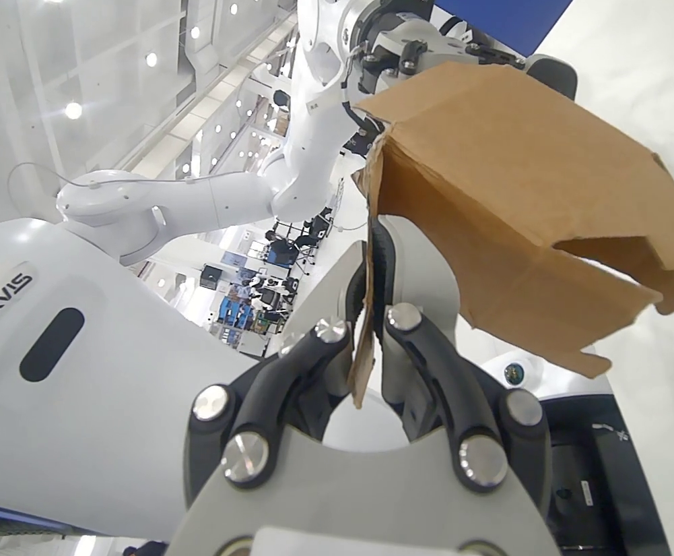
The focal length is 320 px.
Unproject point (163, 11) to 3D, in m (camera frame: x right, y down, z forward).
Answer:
(-2.566, -3.901, 4.331)

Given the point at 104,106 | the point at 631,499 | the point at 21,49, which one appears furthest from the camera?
the point at 104,106

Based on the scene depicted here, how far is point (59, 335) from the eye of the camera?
296mm

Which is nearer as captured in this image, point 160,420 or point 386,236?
point 386,236

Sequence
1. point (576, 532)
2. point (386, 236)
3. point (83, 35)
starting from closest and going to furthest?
point (386, 236)
point (576, 532)
point (83, 35)

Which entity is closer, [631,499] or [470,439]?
[470,439]

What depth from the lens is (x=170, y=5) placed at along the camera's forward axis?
4.36 meters

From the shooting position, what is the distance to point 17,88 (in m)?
3.30

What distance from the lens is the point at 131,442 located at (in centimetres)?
31.1

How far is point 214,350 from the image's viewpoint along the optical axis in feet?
1.39

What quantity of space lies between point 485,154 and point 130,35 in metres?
5.95

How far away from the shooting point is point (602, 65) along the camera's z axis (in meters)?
0.35

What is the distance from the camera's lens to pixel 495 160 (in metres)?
0.12

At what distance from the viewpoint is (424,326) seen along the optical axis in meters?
0.08

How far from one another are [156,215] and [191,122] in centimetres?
609.8

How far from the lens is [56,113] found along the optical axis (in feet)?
12.61

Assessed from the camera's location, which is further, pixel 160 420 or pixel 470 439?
pixel 160 420

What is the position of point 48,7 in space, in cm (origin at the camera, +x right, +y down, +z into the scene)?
(-318.1, -290.9, 311.4)

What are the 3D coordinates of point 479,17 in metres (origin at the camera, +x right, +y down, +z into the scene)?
(0.561, -1.012, 1.106)

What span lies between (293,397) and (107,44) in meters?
5.77

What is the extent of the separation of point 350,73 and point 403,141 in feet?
0.69

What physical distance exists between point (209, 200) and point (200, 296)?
5200 mm

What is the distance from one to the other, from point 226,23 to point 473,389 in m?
7.38
